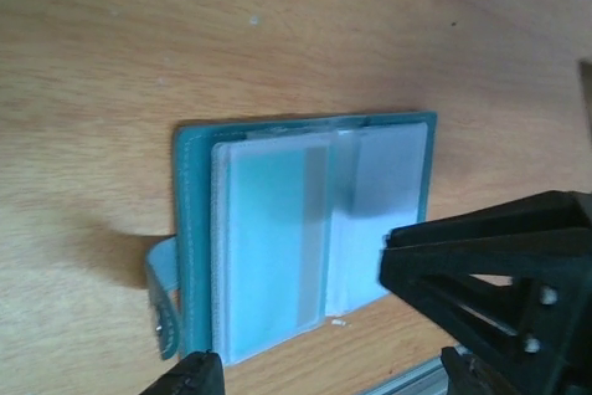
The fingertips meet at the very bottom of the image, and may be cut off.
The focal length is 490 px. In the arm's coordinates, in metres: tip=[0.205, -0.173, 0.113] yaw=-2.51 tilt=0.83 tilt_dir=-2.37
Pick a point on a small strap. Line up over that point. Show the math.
Small strap: pixel (161, 258)
Going straight down, the gripper lands at: (105, 232)
Error right in the image ≈ 0.017 m
Error up in the image ≈ -0.015 m
Image right, in the arm's axes = (cos(yaw), sin(yaw)) = (cos(-2.51), sin(-2.51)) = (-0.807, -0.590)
Image up, in the arm's axes = (-sin(yaw), cos(yaw)) = (0.590, -0.807)
Move = error right × image right + error up × image up = 0.017 × (-0.807, -0.590) + (-0.015) × (0.590, -0.807) = (-0.023, 0.002) m
Target = tip + move = (0.205, -0.173) + (-0.023, 0.002) = (0.182, -0.171) m
Length of the move = √((-0.023)² + 0.002²) = 0.023 m
Lined up already (within 0.02 m)? 0.023 ≥ 0.02, so no
